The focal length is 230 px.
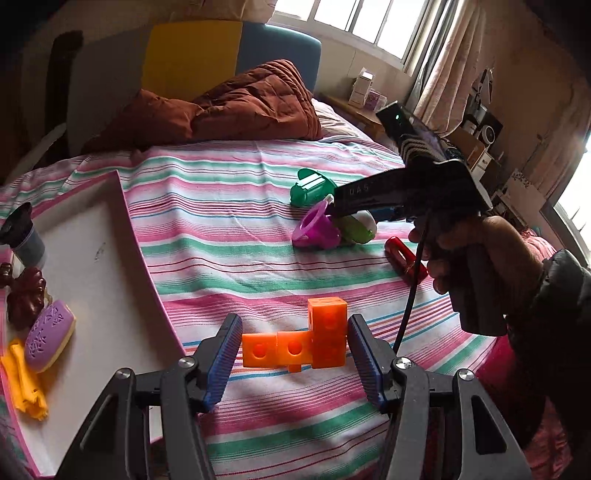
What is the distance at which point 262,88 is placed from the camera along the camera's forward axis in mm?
435

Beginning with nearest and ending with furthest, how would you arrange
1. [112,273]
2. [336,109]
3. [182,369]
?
[182,369] → [112,273] → [336,109]

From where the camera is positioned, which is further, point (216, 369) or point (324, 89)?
point (324, 89)

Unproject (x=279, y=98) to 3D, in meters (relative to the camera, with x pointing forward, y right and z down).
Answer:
(0.446, -0.035, -0.385)

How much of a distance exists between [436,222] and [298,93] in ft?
1.64

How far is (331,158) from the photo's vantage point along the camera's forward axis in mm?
434

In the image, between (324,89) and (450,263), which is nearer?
(450,263)

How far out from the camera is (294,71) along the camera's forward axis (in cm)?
49.5

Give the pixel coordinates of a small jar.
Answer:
[26,240]

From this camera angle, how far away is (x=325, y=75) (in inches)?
39.08

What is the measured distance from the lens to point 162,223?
213 mm

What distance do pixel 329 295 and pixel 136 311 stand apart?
6.96 inches

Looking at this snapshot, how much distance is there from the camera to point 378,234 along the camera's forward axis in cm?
31.1

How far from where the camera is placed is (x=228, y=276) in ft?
0.66

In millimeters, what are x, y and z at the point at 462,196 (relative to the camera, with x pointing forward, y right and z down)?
(122, 118, -43)

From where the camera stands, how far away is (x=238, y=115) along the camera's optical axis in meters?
0.35

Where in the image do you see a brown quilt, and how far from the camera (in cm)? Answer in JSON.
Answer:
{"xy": [240, 107], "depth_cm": 35.7}

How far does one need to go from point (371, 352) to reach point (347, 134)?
63.7cm

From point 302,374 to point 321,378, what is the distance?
1.6 cm
